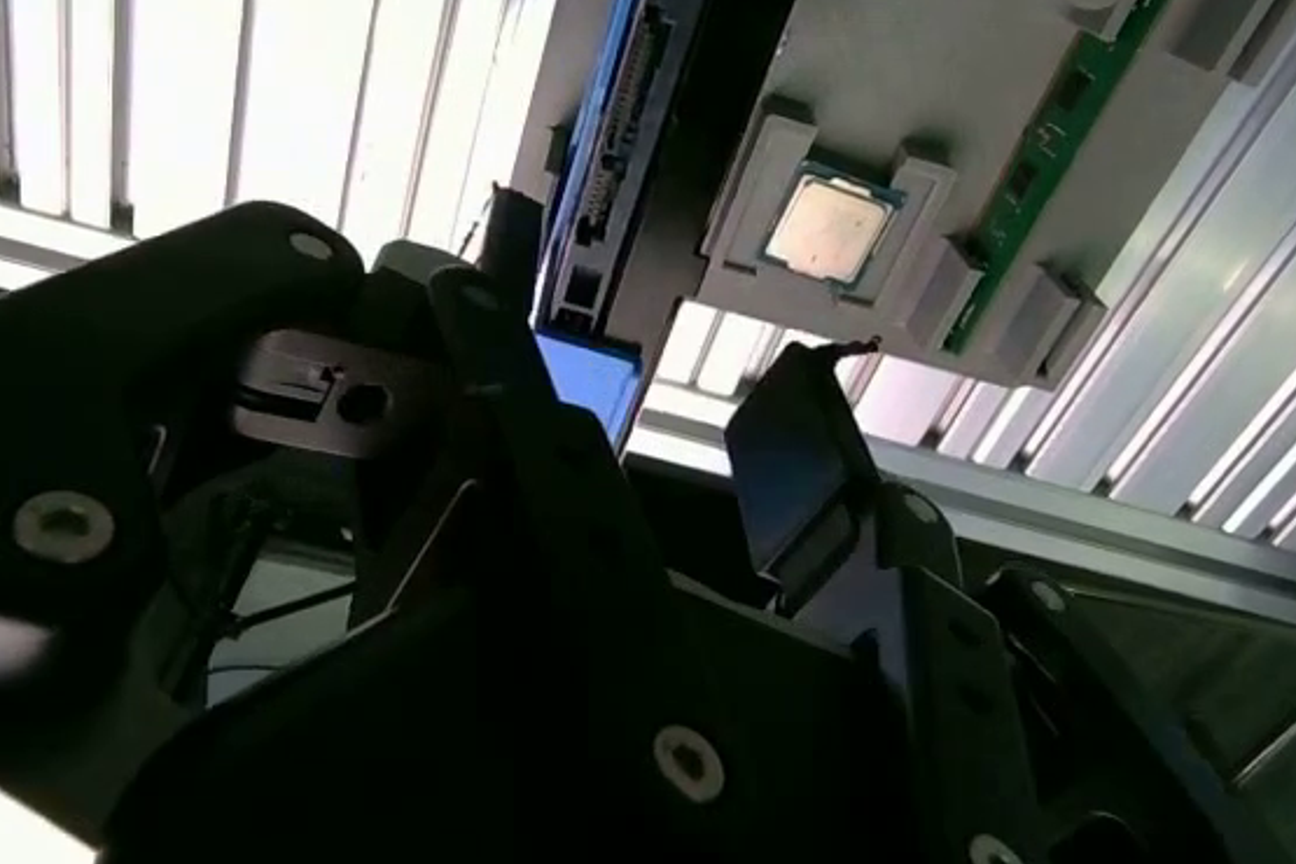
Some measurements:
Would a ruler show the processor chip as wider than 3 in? No
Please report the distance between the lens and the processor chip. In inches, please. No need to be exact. 12 in
